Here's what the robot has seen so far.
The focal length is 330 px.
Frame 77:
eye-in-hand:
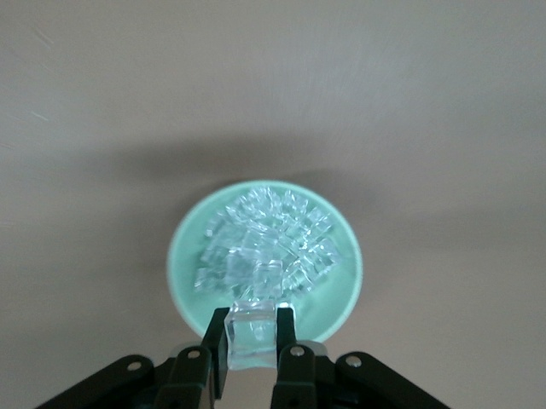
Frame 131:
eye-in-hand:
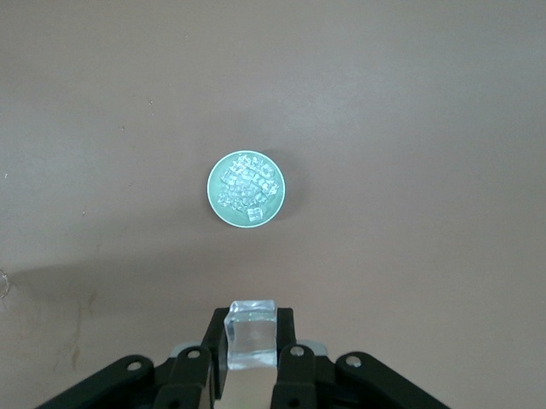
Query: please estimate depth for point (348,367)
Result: Around 0.105 m
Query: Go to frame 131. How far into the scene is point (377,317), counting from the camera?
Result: Around 0.660 m
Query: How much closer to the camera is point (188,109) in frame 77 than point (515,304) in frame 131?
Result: 0.404 m
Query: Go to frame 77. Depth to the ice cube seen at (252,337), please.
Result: Around 0.142 m
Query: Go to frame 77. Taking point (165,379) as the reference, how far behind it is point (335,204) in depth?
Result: Around 0.157 m
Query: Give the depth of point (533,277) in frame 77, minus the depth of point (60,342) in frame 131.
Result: -0.400 m
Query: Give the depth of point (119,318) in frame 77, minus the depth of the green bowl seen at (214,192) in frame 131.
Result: -0.287 m
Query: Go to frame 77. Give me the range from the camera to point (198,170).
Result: Around 0.260 m
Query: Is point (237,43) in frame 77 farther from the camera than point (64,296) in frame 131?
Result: No
